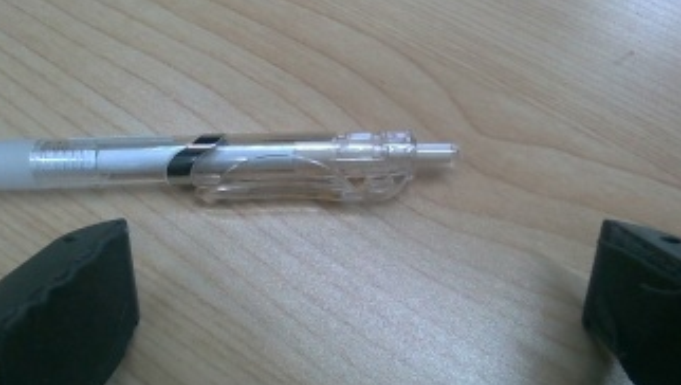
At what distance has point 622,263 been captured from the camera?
7.7 centimetres

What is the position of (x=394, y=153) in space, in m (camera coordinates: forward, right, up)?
(0.106, 0.012, 0.009)

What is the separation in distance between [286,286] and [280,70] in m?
0.06

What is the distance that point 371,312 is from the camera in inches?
3.81

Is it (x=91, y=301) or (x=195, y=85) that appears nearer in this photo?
(x=91, y=301)

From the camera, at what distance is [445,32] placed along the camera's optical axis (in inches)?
5.37

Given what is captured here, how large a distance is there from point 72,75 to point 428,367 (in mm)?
119

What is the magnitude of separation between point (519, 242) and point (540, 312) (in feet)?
0.05

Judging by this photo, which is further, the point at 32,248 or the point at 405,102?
the point at 405,102

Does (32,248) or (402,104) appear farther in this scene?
(402,104)

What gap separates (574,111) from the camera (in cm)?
12.4

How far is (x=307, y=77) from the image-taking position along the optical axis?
0.416ft

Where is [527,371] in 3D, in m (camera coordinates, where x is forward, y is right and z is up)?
(0.092, 0.037, -0.036)

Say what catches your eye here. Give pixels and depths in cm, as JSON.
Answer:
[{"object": "pen", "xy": [191, 161], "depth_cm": 10.2}]

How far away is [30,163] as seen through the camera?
10.0cm

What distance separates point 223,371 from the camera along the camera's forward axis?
0.09m

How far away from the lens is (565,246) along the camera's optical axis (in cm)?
10.6

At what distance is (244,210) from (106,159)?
0.03 meters
